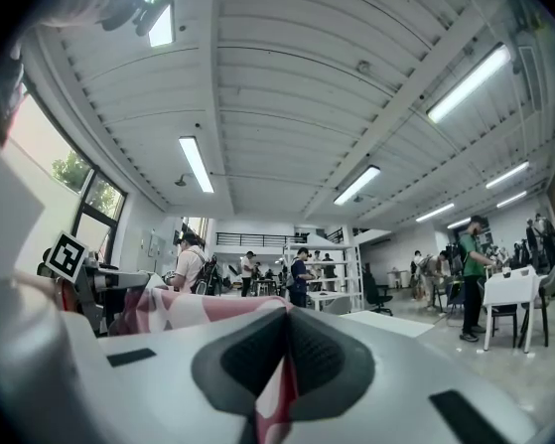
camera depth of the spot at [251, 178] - 2.87 meters
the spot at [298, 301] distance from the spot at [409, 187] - 3.51 meters
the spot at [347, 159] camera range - 2.17 meters
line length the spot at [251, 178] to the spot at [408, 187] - 3.52 meters
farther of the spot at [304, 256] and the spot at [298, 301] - the spot at [304, 256]
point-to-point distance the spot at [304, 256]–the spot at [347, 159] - 1.94 meters
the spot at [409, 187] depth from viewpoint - 2.68 meters
